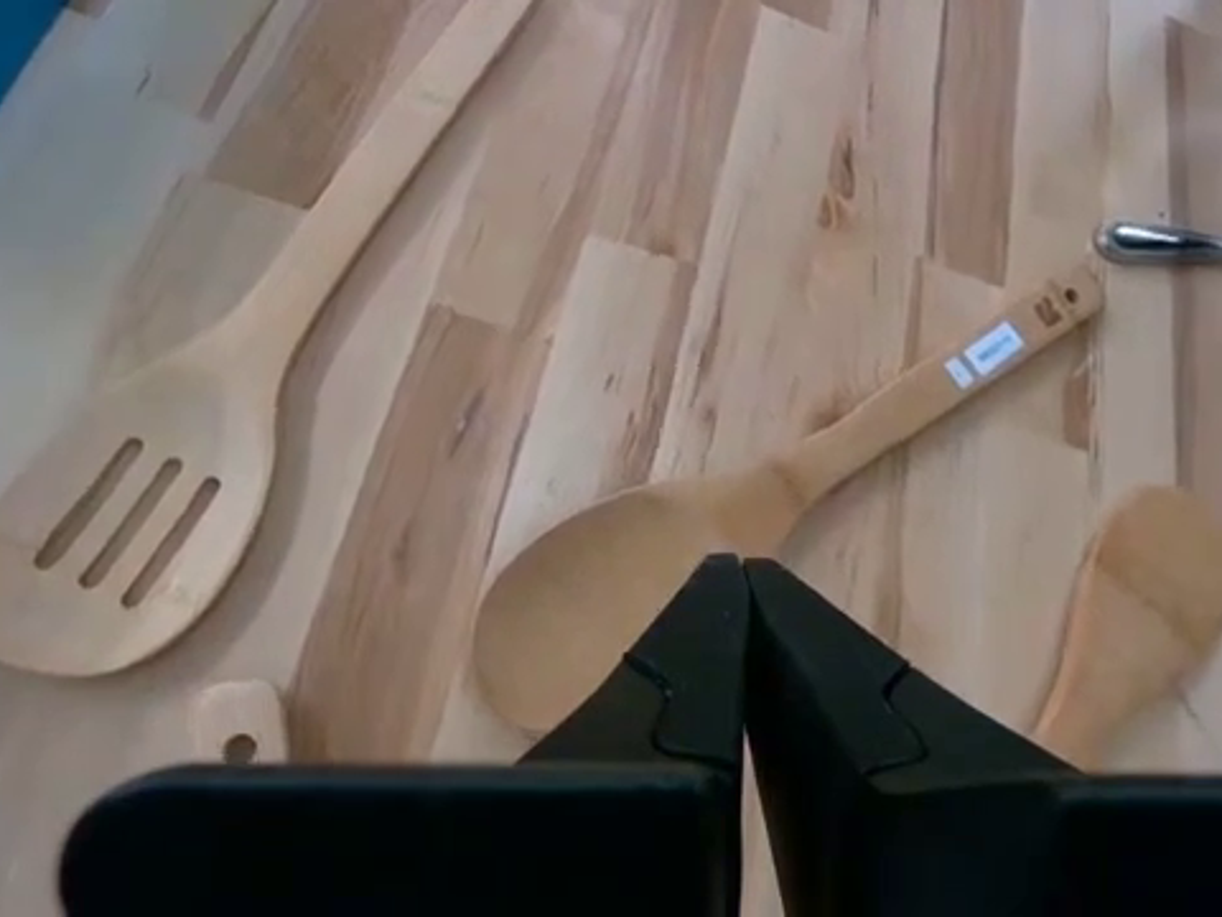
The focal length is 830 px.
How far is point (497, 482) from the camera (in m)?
0.27
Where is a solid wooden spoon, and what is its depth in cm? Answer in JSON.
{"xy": [238, 717], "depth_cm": 22.3}
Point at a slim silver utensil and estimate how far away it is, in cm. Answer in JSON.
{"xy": [1131, 243], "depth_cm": 38.0}
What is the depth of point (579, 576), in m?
0.26
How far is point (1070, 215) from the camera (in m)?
0.38
